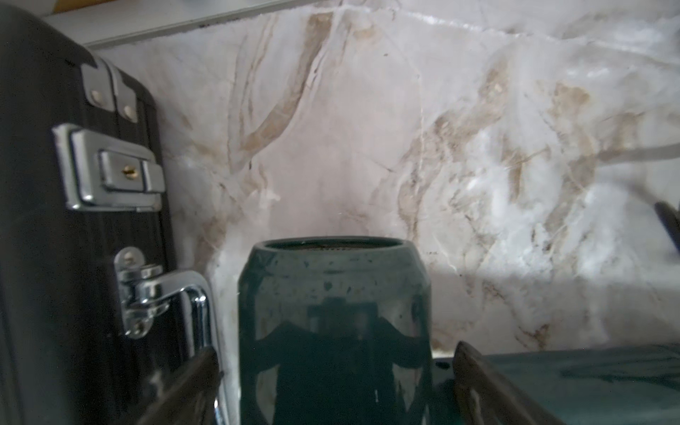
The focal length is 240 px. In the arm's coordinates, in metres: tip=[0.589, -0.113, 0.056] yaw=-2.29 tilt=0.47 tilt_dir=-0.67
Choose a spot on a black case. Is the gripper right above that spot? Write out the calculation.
Black case: at (76, 370)
Where the gripper would land: (337, 318)
Gap right in the image ≈ -0.093 m
Gap up in the image ≈ 0.001 m
Image right, in the arm's axes = (cos(yaw), sin(yaw)) = (cos(-2.29), sin(-2.29)) = (-0.659, -0.752)
Image up, in the arm's axes = (-sin(yaw), cos(yaw)) = (0.752, -0.659)
Move = gap right × image right + gap up × image up = -0.093 × (-0.659, -0.752) + 0.001 × (0.752, -0.659) = (0.062, 0.069) m
New position = tip + move = (0.589, -0.113) + (0.062, 0.069) = (0.651, -0.044) m
Length of the move = √(0.062² + 0.069²) = 0.093 m
Lined up (within 0.02 m)? 0.093 ≥ 0.02, so no
